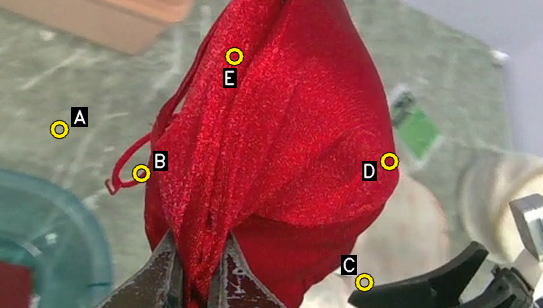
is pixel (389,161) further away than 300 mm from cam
No.

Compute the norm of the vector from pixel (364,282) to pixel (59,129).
I get 407 mm.

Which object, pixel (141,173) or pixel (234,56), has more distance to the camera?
Pixel (141,173) is the more distant one.

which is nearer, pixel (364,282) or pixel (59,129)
Pixel (59,129), it seems.

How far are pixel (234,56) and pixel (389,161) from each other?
They're about 61 mm apart.

